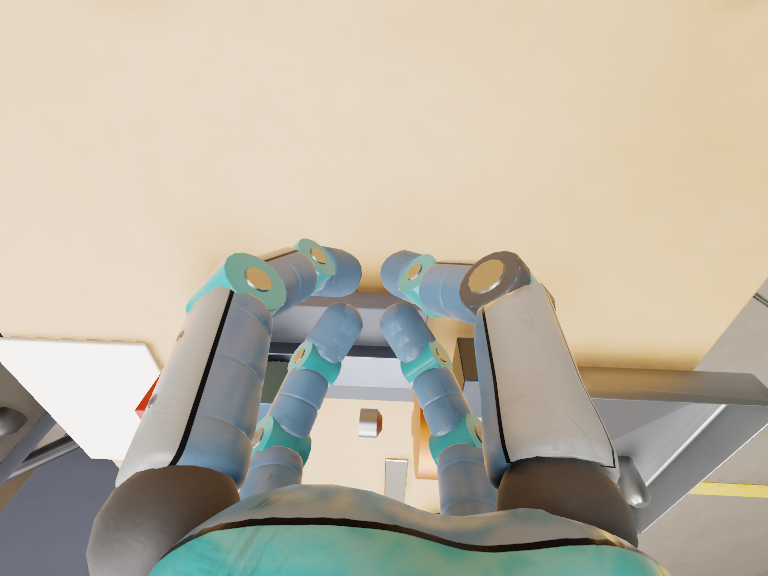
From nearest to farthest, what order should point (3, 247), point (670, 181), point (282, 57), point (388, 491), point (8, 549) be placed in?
point (282, 57), point (670, 181), point (3, 247), point (388, 491), point (8, 549)

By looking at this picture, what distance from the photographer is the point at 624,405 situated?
485 millimetres

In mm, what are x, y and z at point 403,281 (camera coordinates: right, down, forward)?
(6, -2, 101)

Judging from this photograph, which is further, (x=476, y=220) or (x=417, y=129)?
(x=476, y=220)

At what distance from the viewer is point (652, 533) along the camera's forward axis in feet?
8.526

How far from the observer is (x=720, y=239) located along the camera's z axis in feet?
1.099

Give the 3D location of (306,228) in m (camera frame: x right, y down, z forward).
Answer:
(-0.077, -0.059, 0.347)

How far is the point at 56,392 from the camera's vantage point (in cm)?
51.5

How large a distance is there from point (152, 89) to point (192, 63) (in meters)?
0.042

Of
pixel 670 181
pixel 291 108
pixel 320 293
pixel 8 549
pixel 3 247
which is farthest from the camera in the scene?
pixel 8 549

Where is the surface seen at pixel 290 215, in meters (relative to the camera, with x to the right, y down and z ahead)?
(-0.090, -0.070, 0.339)

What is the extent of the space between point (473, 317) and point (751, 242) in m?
0.421

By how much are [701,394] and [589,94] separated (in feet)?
1.229

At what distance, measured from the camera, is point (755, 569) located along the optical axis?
293.8 cm

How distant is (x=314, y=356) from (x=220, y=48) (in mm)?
265

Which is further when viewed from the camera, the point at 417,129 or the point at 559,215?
the point at 559,215

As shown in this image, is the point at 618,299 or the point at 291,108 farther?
the point at 618,299

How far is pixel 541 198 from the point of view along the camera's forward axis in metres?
0.318

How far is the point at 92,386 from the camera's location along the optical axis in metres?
0.503

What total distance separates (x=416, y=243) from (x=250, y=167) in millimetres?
168

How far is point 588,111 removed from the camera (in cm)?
27.5

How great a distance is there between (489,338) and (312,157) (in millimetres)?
284

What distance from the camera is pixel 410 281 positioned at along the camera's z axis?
98mm
